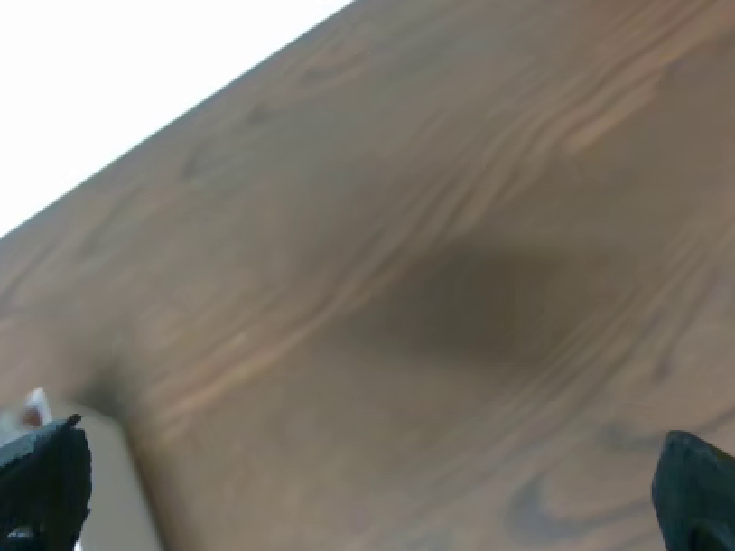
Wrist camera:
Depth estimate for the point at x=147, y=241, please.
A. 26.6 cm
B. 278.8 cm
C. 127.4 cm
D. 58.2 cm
D
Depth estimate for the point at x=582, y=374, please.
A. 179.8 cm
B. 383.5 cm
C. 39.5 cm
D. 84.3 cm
C
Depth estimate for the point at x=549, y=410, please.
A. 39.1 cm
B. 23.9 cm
A
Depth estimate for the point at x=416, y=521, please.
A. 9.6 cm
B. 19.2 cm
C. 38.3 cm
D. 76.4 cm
C
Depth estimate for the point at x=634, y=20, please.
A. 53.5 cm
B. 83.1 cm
A
